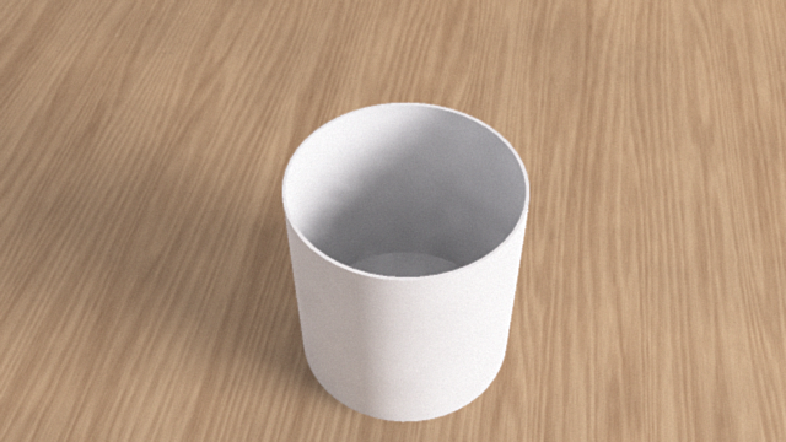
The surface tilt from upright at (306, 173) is 0°.
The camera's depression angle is 48°.
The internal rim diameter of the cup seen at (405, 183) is 72 mm.
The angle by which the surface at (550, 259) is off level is 0°.
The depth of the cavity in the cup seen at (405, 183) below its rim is 75 mm.
